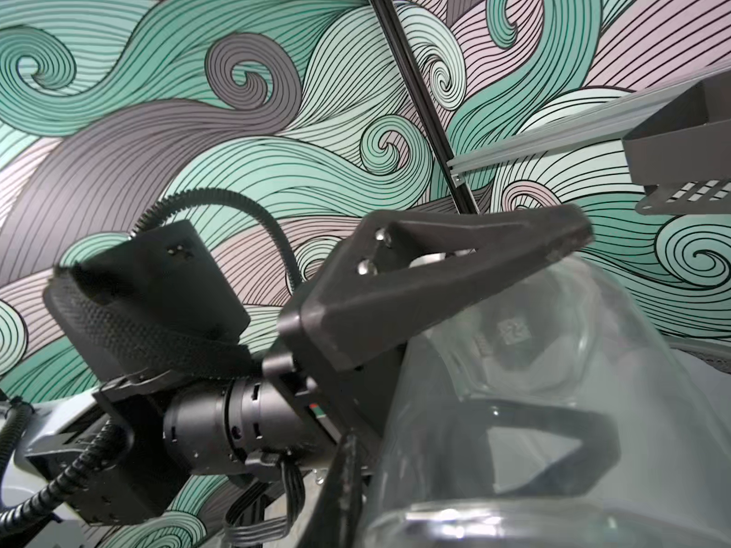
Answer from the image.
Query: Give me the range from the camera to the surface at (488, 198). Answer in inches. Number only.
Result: 25.8
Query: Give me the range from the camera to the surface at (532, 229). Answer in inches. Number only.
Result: 3.4
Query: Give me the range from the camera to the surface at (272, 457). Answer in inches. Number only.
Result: 5.6
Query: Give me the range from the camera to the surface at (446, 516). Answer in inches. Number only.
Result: 3.0
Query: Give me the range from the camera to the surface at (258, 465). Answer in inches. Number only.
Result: 5.7
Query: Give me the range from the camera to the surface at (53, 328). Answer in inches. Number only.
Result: 23.2
